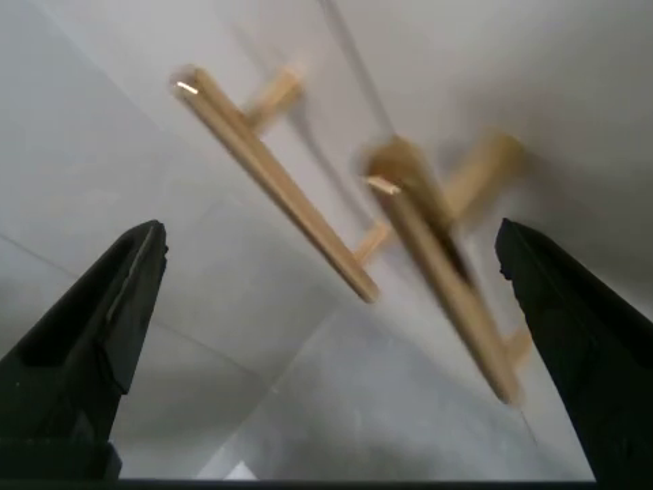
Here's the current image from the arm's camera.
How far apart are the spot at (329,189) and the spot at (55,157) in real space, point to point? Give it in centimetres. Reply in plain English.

Straight-line distance, the spot at (329,189) to the spot at (55,157): 40.4 centimeters.

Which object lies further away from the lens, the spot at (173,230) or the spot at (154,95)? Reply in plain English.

Between the spot at (173,230) and the spot at (154,95), the object deeper in the scene is the spot at (173,230).

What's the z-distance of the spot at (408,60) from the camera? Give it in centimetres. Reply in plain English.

The depth at the spot at (408,60) is 12.0 centimeters.

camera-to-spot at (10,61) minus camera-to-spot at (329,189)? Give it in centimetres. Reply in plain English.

The extra depth of the spot at (10,61) over the spot at (329,189) is 17.1 centimeters.

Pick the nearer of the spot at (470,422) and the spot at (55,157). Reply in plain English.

Between the spot at (470,422) and the spot at (55,157), the one that comes first in depth is the spot at (55,157).

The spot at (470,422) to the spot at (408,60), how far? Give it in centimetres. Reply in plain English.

The actual distance between the spot at (470,422) and the spot at (408,60) is close to 70.2 centimeters.

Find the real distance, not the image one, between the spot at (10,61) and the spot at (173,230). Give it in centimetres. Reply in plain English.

As the crow flies, the spot at (10,61) to the spot at (173,230) is 28.0 centimeters.

